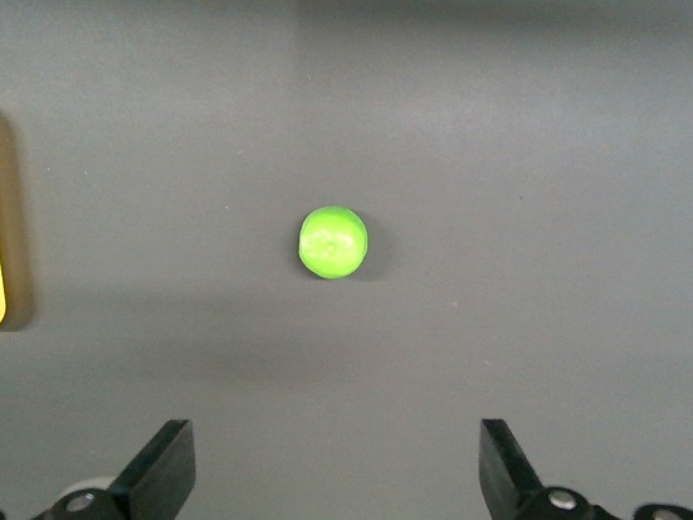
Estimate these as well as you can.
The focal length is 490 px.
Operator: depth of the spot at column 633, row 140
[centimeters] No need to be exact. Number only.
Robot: 54
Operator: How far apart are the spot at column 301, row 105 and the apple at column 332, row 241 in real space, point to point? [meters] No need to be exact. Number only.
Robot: 0.17
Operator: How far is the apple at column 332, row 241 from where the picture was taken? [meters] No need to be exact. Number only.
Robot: 0.50
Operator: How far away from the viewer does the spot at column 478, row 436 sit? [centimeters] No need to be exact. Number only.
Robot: 61
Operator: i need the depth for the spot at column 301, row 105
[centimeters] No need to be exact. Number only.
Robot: 55
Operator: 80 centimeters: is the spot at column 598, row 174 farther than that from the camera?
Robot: No
